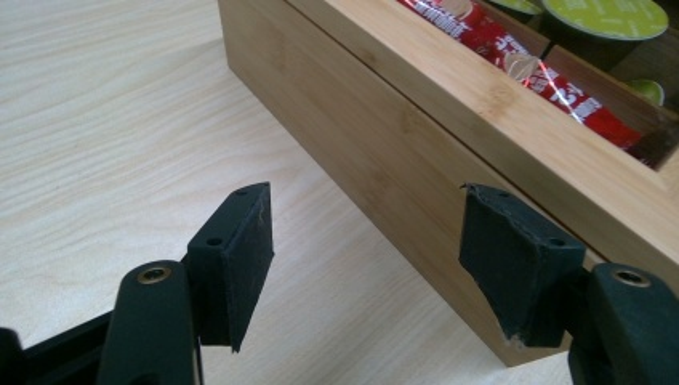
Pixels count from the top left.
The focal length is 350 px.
[request] Which of pixel (34, 263) and pixel (228, 225) is at the front, depth-wise? Return JSON.
[reply] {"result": "pixel (228, 225)"}
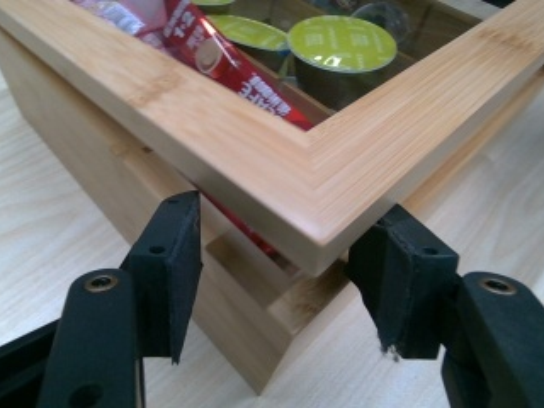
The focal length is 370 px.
[request] Which of pixel (284, 96) and pixel (16, 89) is at the front, depth-wise? Return JSON.
[reply] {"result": "pixel (284, 96)"}
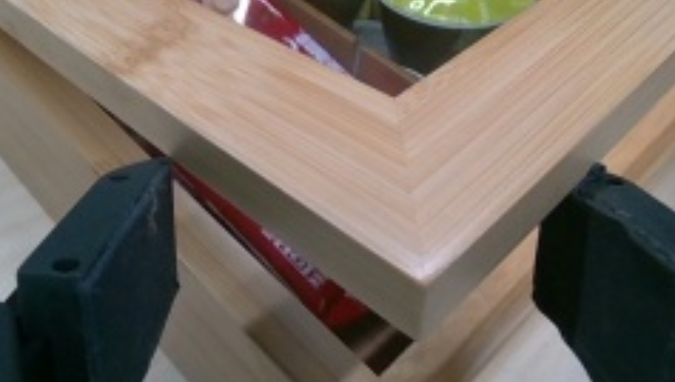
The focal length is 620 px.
[request] Which of pixel (311, 109) and pixel (178, 223) is at the front, depth-wise? Return JSON.
[reply] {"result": "pixel (311, 109)"}
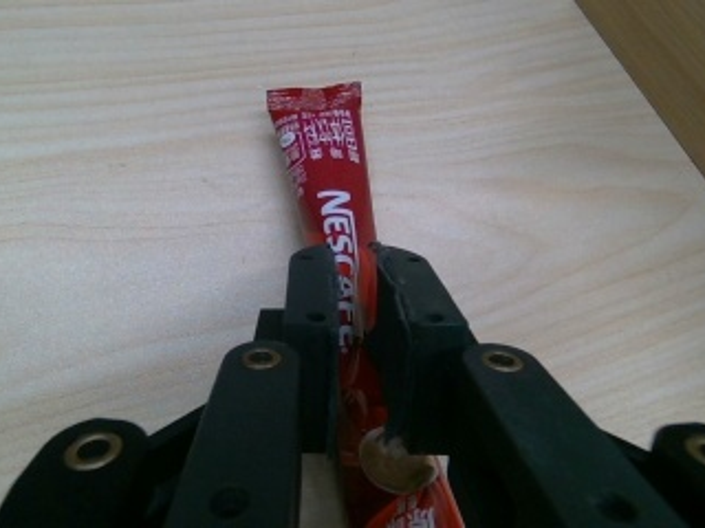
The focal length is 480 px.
[request] Which of pixel (521, 49) and pixel (197, 146) is at the front, depth-wise? Return JSON.
[reply] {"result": "pixel (197, 146)"}
